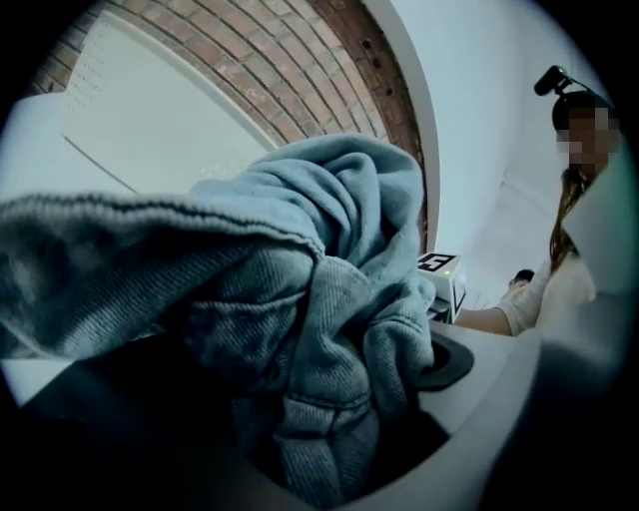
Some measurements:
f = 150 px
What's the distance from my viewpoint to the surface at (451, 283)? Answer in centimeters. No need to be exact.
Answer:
13 cm from the camera.
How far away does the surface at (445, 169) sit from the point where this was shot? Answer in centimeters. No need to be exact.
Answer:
Maybe 53 cm.
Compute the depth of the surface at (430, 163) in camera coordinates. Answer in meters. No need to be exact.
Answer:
Roughly 0.55 m from the viewpoint.
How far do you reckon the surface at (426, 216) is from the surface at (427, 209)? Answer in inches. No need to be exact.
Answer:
Best guess: 6 in.
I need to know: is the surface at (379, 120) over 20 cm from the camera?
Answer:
Yep
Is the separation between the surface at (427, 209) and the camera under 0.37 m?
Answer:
Nope
